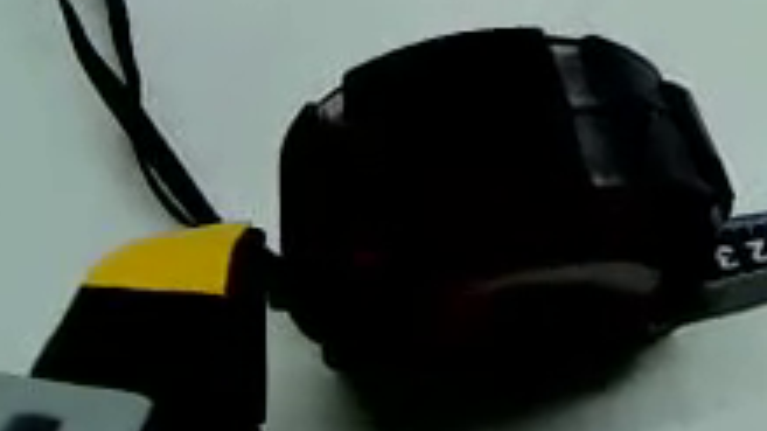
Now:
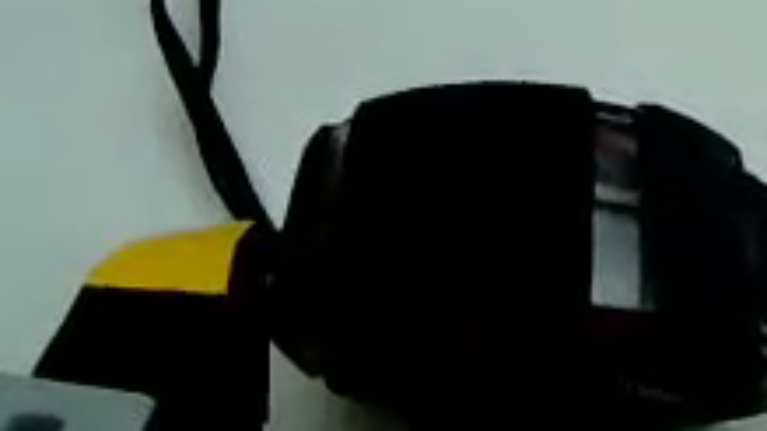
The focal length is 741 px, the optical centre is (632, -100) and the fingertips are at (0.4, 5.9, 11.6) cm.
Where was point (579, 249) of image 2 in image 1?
[570, 150]
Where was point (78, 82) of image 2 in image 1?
[6, 128]
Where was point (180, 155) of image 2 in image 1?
[122, 180]
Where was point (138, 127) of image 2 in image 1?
[75, 158]
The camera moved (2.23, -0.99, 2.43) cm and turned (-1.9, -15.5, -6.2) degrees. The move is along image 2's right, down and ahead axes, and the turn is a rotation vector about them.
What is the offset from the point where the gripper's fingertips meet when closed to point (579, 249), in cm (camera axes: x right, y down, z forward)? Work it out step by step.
Same point in image 1: (570, 150)
Lens distortion: significant, but it mostly cancels in the depth
With the camera's turn undone = (570, 150) rotated by (1.9, 15.5, 6.2) degrees = (746, 128)
Shift in x = 746 - 579 = 167 px
Pixels from centre = 746 - 632 = 114 px
Depth = (focal length × move right - pixels from centre × move ahead) / shift = (741 × 2.23 - 114 × 2.43) / 167 = (1652.43 - 277.02) / 167 = 1375.41 / 167 = 8.2 cm
Right of the camera ≈ -0.6 cm
Down from the camera ≈ 4.2 cm
From the fingertips = (right, down, depth) - fingertips = (-0.6, 4.2, 8.2) - (0.4, 5.9, 11.6) = (-1.0, -1.7, -3.4) cm
Would the fingertips close on that exact spot? maybe
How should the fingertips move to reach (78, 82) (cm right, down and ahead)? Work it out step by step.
Same point in image 1: (6, 128)
Lens distortion: too large to triangulate
Estimated depth ≈ 16.1 cm
Right of the camera ≈ -15.6 cm
Down from the camera ≈ 5.1 cm
From the fingertips = (right, down, depth) - fingertips = (-15.6, 5.1, 16.1) - (0.4, 5.9, 11.6) = (-16.0, -0.8, 4.5) cm
Would the fingertips close on that exact spot? no
